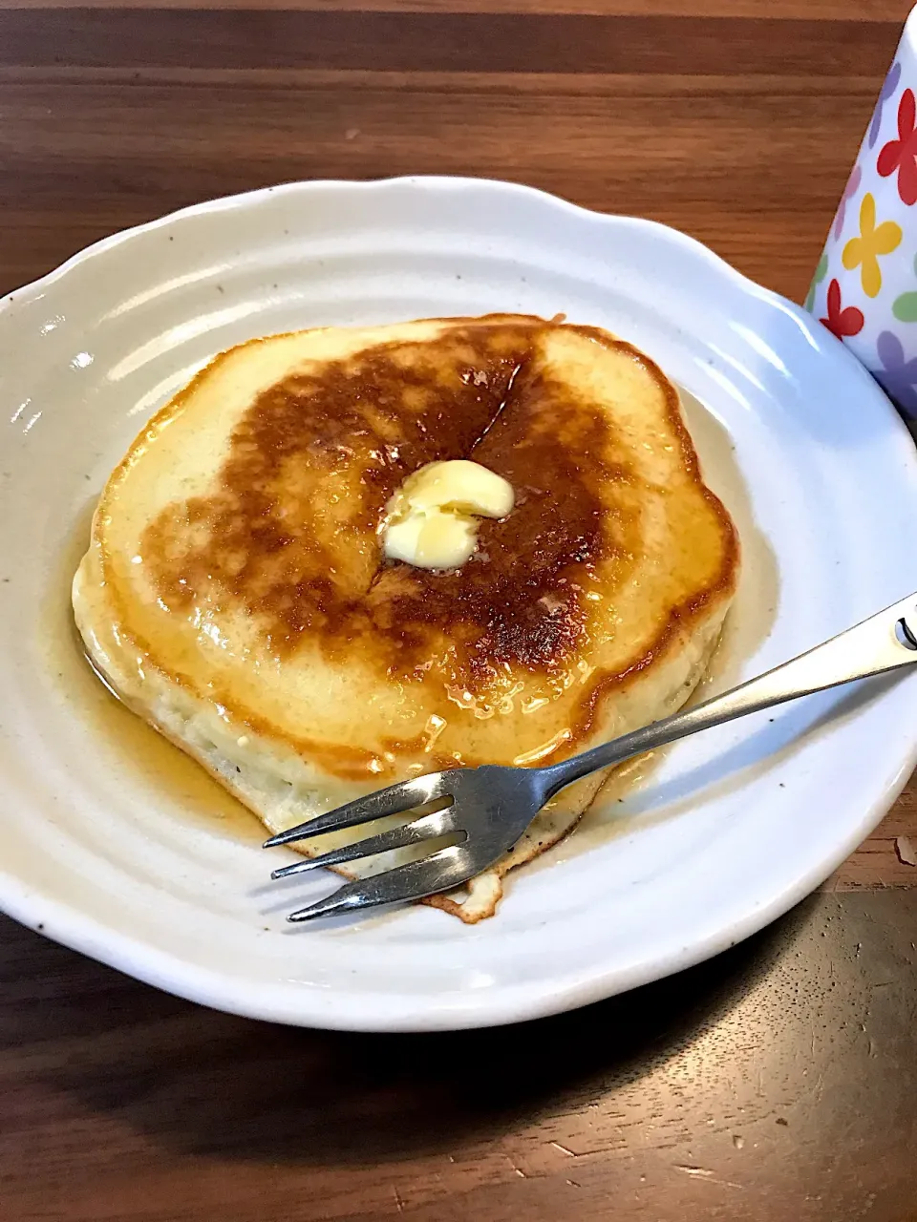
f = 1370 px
Tell me how far into the scene the melting butter sits, measured from the camera. In mm, please.
=> The scene depth at the melting butter is 282 millimetres.
Before the grasp: does the pancake fit within a 200 millimetres grip aperture? (yes/no)
=> Yes.
Grasp planning: width of the fork tine at column 366, row 810? In mm, please.
=> The breadth of the fork tine at column 366, row 810 is about 4 millimetres.
The melting butter at column 443, row 514 and the pancake at column 401, row 642: distance? In mm, please.
=> The Euclidean distance from the melting butter at column 443, row 514 to the pancake at column 401, row 642 measures 33 millimetres.
Could you tell me how long the fork tine at column 366, row 810 is in the real world? In mm, please.
=> Measured along its longest side, the fork tine at column 366, row 810 is about 34 millimetres.
